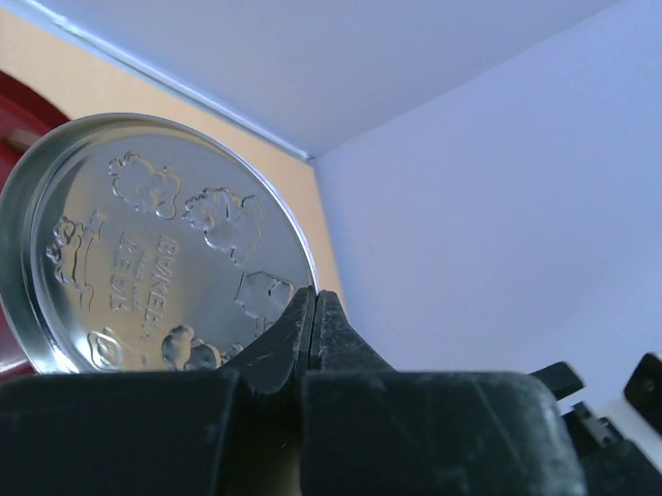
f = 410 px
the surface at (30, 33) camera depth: 44.3 centimetres
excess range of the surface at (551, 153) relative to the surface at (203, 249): 54.6 centimetres
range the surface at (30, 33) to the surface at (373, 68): 49.0 centimetres
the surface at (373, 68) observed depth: 70.7 centimetres
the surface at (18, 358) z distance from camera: 33.3 centimetres
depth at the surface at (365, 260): 86.1 centimetres
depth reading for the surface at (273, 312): 15.6 centimetres
